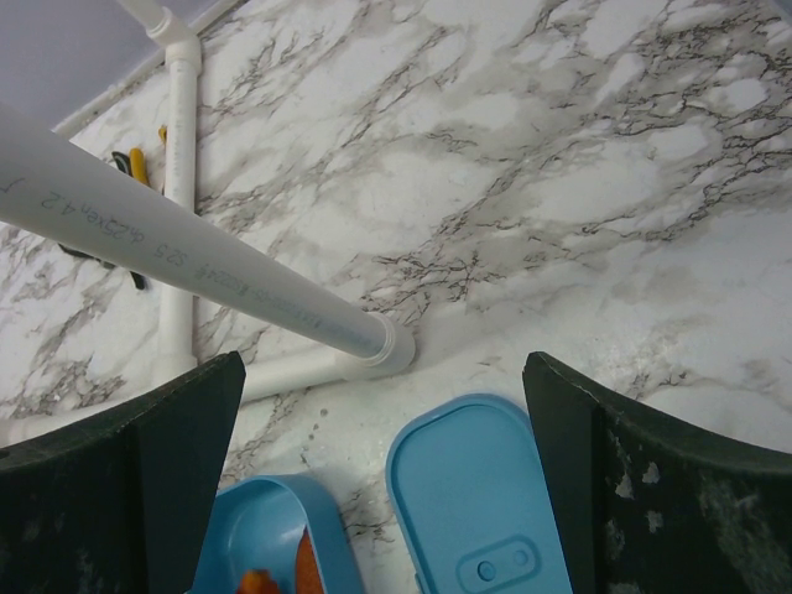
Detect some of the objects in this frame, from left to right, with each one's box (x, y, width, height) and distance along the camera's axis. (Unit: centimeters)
1. white PVC pipe frame: [0, 0, 415, 446], 11.2 cm
2. black and yellow pliers: [111, 147, 39, 143], 47.9 cm
3. blue plastic container: [191, 475, 173, 119], 33.6 cm
4. blue plastic lid: [386, 395, 186, 199], 28.5 cm

